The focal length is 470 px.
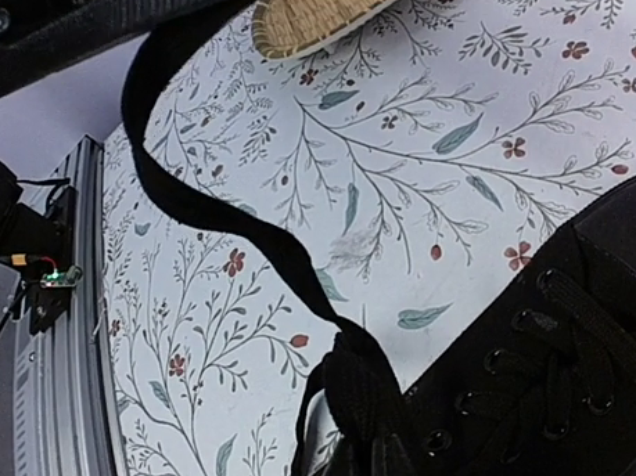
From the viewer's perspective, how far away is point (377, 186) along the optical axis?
0.874 ft

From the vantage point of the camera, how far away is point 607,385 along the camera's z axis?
118mm

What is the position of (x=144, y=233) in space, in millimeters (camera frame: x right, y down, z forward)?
(-149, -3, 388)

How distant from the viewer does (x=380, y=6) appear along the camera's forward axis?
0.301m

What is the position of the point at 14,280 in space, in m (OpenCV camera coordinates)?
(-0.402, 0.060, 0.538)

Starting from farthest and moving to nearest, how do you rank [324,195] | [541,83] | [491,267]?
[324,195] → [541,83] → [491,267]

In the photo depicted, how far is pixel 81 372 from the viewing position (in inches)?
13.68

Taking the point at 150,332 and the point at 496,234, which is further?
the point at 150,332

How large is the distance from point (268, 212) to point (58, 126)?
0.480 meters

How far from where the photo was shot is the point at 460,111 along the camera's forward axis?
0.258 m

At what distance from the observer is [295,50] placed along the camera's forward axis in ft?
1.062

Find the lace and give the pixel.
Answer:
(234, 219)

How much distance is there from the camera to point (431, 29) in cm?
31.1

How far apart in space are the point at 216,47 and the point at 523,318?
1.558ft

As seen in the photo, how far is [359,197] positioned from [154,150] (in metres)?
0.278

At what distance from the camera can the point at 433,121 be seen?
10.53 inches

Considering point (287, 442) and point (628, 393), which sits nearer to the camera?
point (628, 393)

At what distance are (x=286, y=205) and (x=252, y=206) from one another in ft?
0.099
